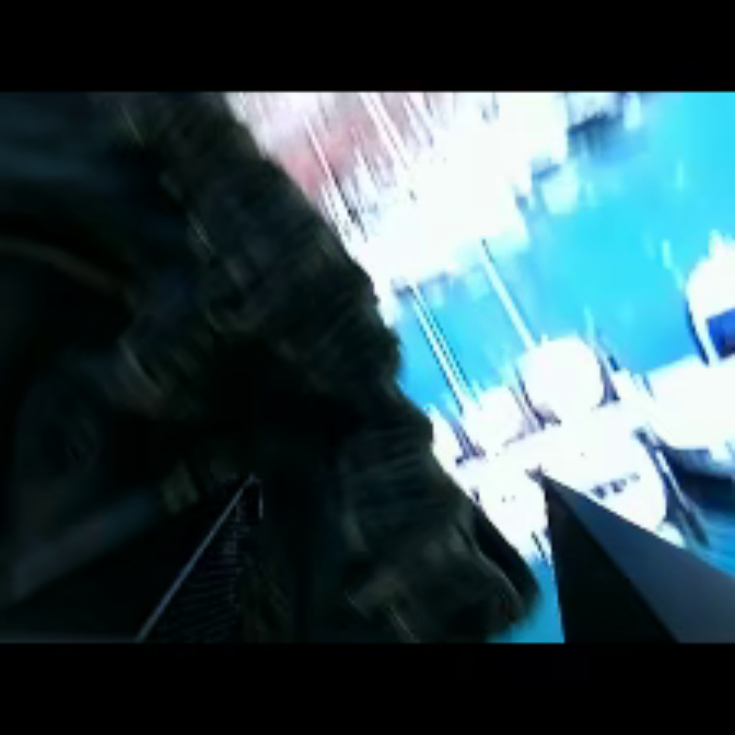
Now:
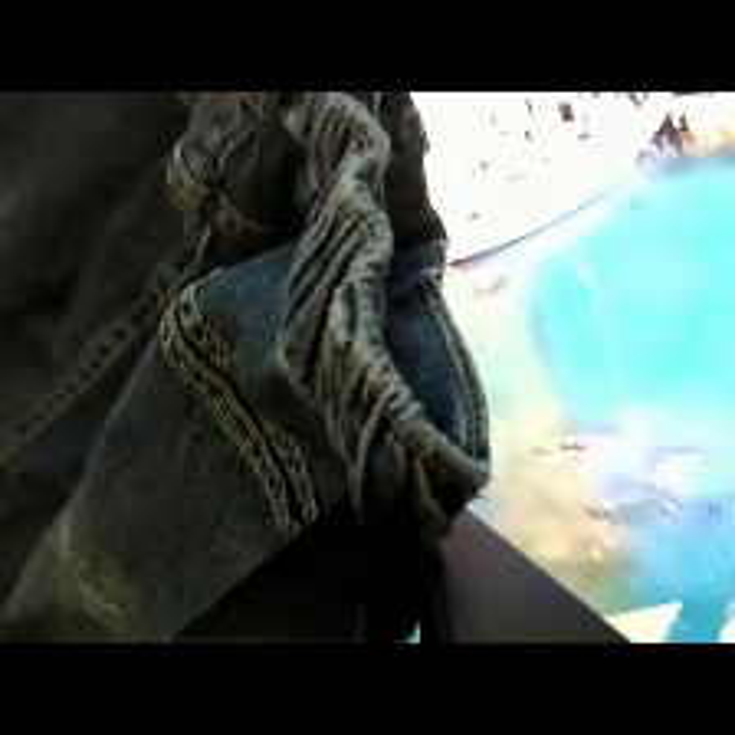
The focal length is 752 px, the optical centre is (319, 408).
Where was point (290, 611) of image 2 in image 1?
on the gripper
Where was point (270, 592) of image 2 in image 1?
on the gripper
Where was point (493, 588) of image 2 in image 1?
on the gripper
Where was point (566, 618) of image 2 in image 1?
on the gripper
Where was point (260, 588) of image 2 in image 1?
on the gripper
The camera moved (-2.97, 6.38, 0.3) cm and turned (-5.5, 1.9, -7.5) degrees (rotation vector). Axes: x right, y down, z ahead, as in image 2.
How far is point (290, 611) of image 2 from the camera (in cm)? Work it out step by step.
In image 1: it moves with the camera, so can't triangulate
Estimated depth ≈ 10.3 cm
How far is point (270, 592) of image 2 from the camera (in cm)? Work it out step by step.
In image 1: it moves with the camera, so can't triangulate
Estimated depth ≈ 10.9 cm
